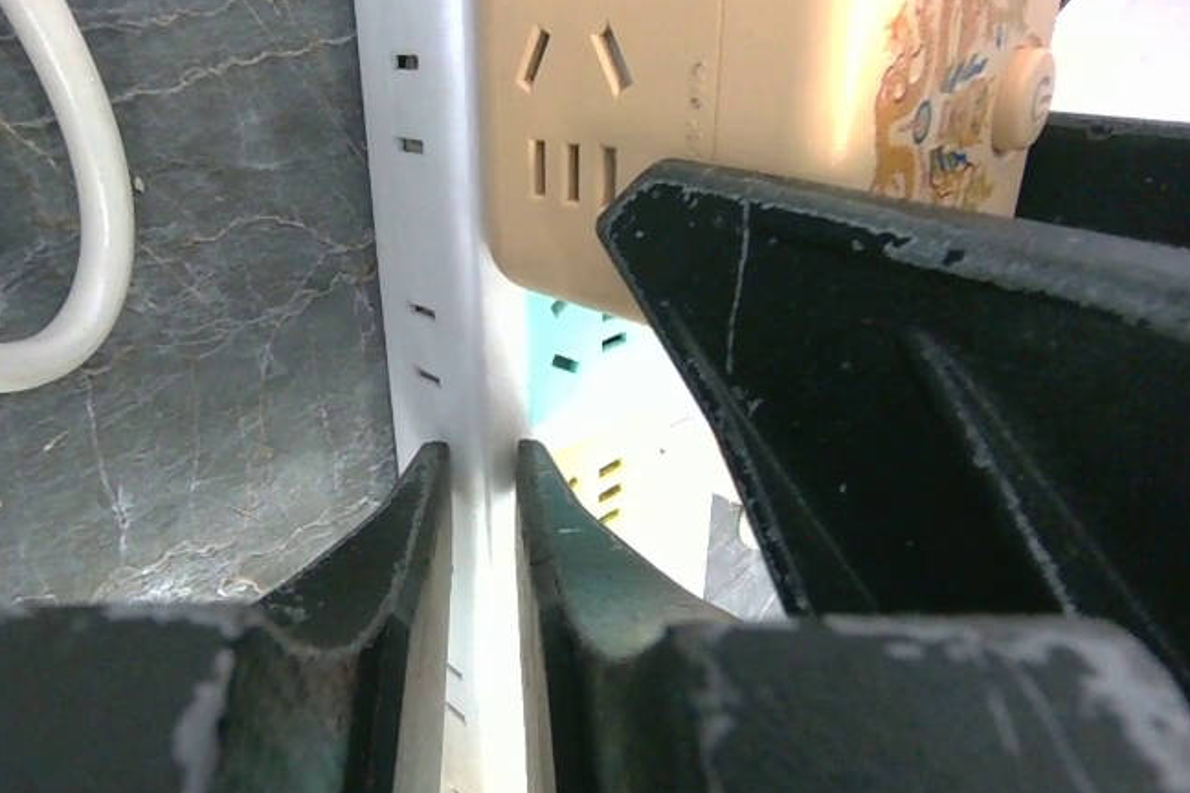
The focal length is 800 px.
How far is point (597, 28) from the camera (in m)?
0.095
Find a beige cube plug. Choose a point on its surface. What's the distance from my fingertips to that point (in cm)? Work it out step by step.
Where the fingertips would meet: at (481, 461), depth ~ 14.9 cm
Beige cube plug: at (812, 48), depth ~ 7.6 cm
Forward = object depth - fingertip depth = 7.6 - 14.9 = -7.3 cm
Right of the fingertips ~ 3.3 cm
Down from the fingertips ~ -4.9 cm
Total distance = sqrt(forward**2 + right**2 + down**2) = sqrt((-7.3)**2 + 3.3**2 + (-4.9)**2) = 9.4 cm
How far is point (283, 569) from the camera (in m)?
0.157
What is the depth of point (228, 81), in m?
0.124
